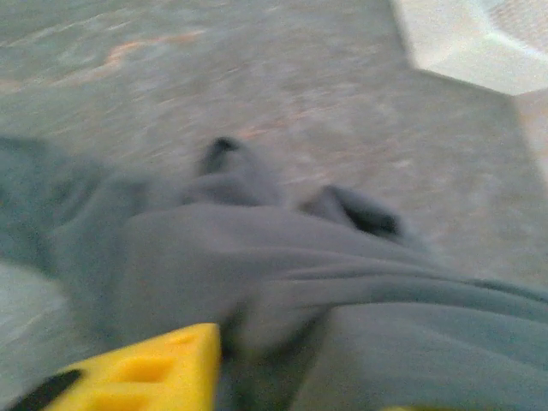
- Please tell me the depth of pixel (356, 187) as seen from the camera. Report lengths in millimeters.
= 338
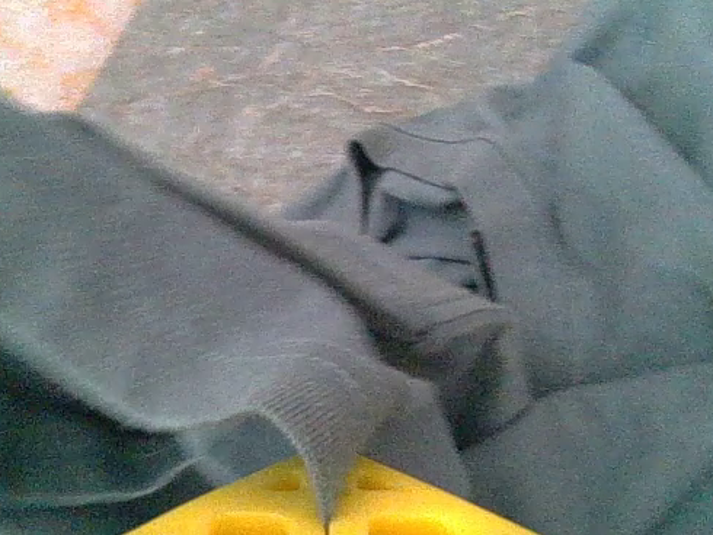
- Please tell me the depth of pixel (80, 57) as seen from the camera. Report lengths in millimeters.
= 616
